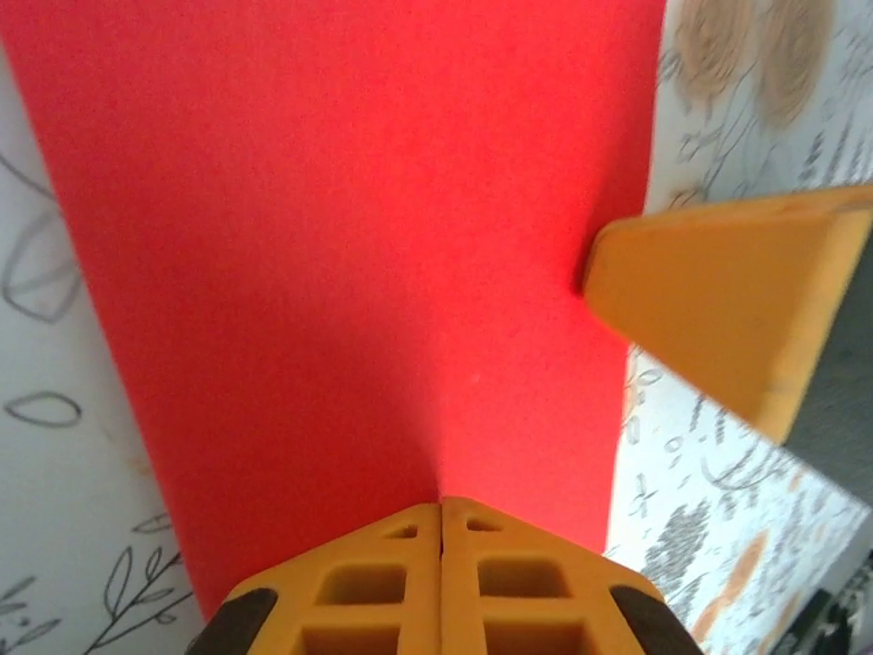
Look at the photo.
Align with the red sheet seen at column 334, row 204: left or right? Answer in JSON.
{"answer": "left"}
